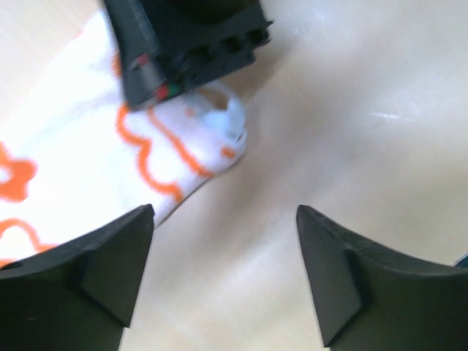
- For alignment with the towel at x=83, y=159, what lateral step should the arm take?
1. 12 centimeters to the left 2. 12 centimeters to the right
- 1. 12 centimeters to the left
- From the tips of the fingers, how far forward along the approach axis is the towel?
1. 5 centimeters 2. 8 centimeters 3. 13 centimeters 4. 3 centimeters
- 2. 8 centimeters
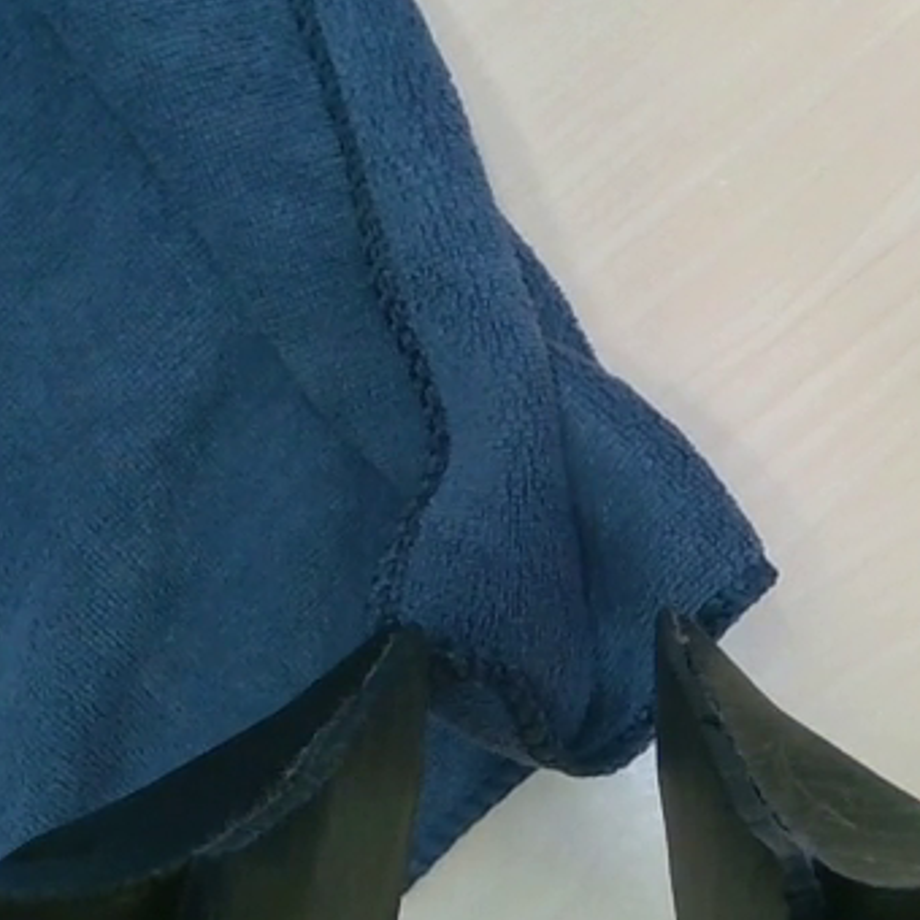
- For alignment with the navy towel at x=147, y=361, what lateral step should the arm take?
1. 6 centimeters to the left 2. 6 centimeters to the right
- 1. 6 centimeters to the left
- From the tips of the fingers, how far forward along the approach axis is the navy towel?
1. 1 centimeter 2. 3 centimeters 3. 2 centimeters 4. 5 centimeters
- 4. 5 centimeters
